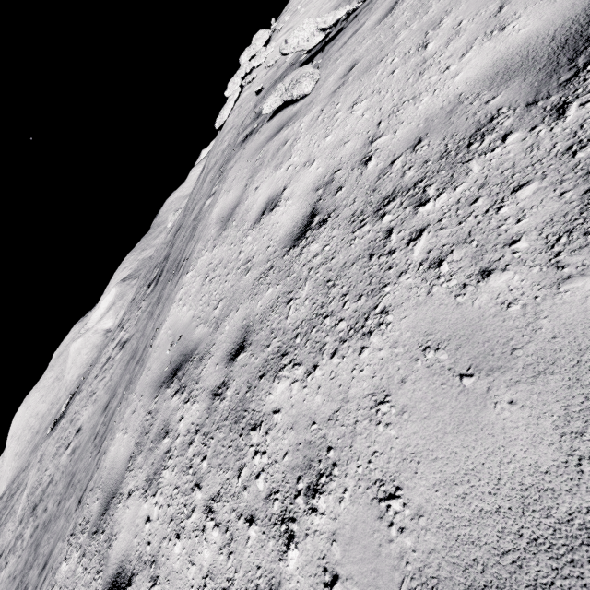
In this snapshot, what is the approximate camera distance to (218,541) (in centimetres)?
185

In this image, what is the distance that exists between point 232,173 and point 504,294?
17.7 feet

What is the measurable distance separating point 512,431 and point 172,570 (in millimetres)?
2407

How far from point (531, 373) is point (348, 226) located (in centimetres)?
169

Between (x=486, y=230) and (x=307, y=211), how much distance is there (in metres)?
1.94

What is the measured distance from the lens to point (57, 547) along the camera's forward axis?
504cm

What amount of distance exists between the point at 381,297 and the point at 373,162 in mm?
1542

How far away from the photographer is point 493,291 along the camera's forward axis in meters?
1.31

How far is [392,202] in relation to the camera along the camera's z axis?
219cm

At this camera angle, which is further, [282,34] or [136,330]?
[282,34]

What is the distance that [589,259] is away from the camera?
3.65 feet

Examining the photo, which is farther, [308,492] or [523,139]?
[523,139]

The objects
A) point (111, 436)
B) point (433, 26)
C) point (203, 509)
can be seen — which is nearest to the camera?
point (203, 509)

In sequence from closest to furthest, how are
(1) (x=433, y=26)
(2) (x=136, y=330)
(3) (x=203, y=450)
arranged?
1. (3) (x=203, y=450)
2. (1) (x=433, y=26)
3. (2) (x=136, y=330)

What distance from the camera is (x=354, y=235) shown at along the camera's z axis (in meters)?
2.32

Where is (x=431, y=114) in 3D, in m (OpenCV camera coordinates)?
(1.12, -1.47, 2.41)

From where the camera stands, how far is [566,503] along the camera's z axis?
2.79 feet

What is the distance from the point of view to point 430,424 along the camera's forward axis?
1215 mm

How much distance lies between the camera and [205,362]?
3084 mm

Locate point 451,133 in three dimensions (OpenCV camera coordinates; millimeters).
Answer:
(1119, -1159, 2113)

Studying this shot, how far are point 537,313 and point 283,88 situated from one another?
19.3ft

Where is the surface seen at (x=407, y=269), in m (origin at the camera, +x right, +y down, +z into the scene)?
(0.66, -0.15, 1.74)

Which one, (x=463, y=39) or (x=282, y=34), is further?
(x=282, y=34)
